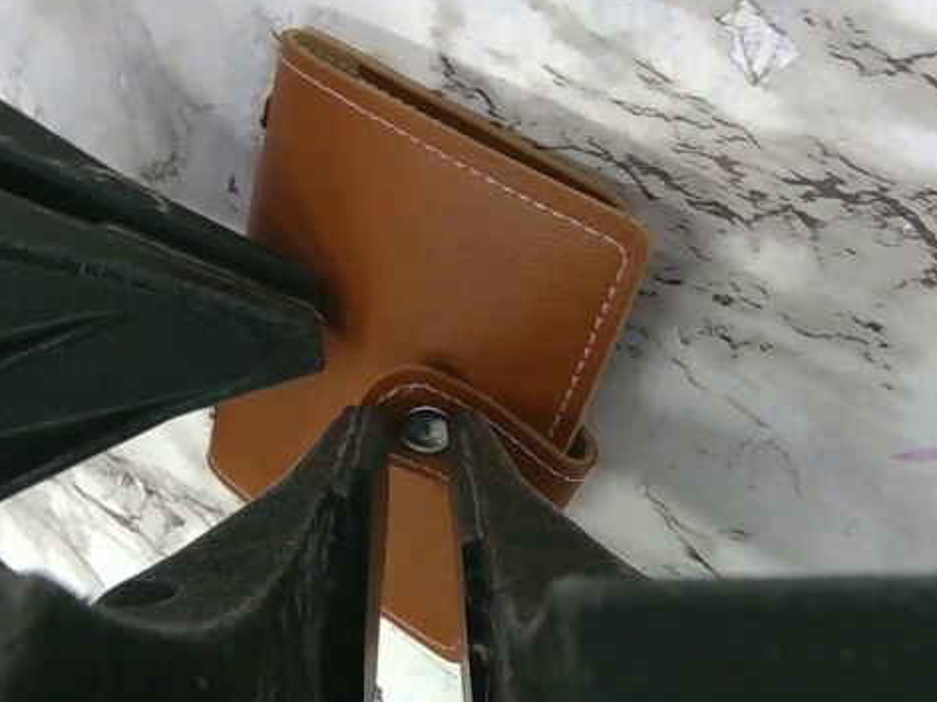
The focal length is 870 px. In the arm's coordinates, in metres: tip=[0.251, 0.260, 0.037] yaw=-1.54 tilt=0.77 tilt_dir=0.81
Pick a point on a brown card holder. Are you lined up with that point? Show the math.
Brown card holder: pixel (474, 249)
Going straight down, the gripper lands at: (433, 413)
Error right in the picture ≈ 0.006 m
Error up in the picture ≈ 0.031 m
Picture right, in the arm's axes = (cos(yaw), sin(yaw)) = (cos(-1.54), sin(-1.54)) = (0.031, -1.000)
Picture up, in the arm's axes = (-sin(yaw), cos(yaw)) = (1.000, 0.031)
Move = error right · picture right + error up · picture up = 0.006 · (0.031, -1.000) + 0.031 · (1.000, 0.031) = (0.031, -0.005) m
Target = tip + move = (0.251, 0.260) + (0.031, -0.005) = (0.282, 0.255) m
Distance to move = √(0.031² + (-0.005)²) = 0.031 m
Lined up (within 0.02 m)? 0.031 ≥ 0.02, so no
